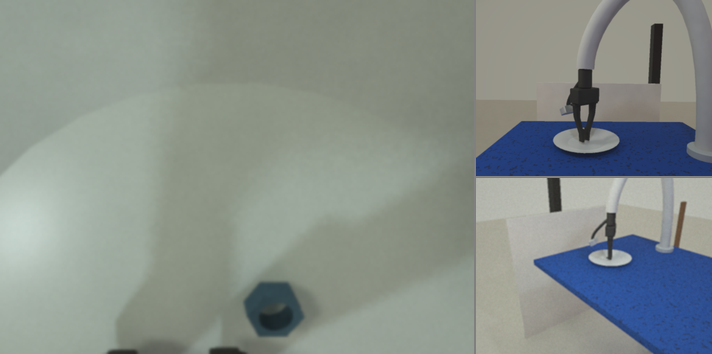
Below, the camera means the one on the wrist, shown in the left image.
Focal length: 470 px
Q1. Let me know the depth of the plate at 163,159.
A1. 7.8 centimeters

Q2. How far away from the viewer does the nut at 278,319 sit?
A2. 9.1 centimeters

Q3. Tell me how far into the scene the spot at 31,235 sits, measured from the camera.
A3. 8.0 centimeters

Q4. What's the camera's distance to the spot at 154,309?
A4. 8.9 centimeters

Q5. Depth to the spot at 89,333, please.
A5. 8.9 centimeters

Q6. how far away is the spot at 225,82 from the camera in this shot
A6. 7.5 centimeters

